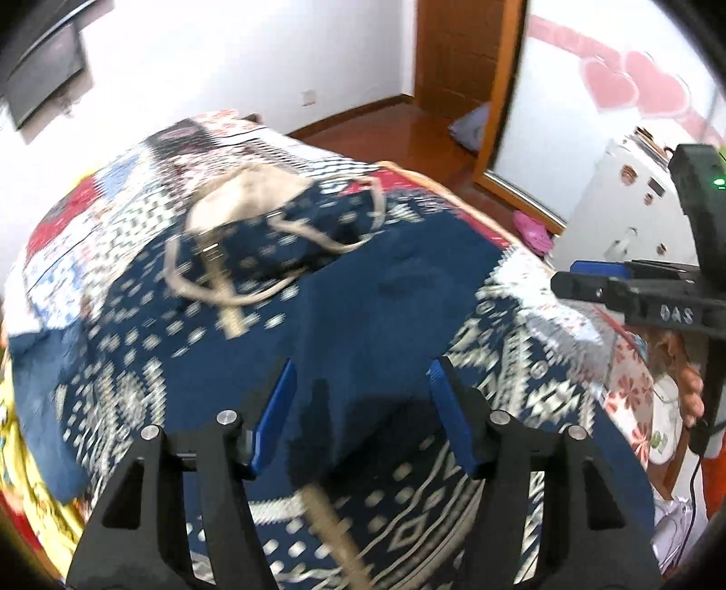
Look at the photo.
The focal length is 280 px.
If you measured from the camera, would the navy hoodie seen at (149, 363) or the point at (322, 481) be closer?
The point at (322, 481)
distance camera the point at (418, 215)
In m, please.
0.259 m
need distance the navy hoodie seen at (149, 363) to the point at (577, 226)
In m, please.
0.957 m
Distance from the point at (320, 100) to the point at (455, 351)? In m, please.
1.703 m
If I drew a straight line from the point at (263, 370) to the point at (567, 362), how long would it be? In m, please.
0.236 m
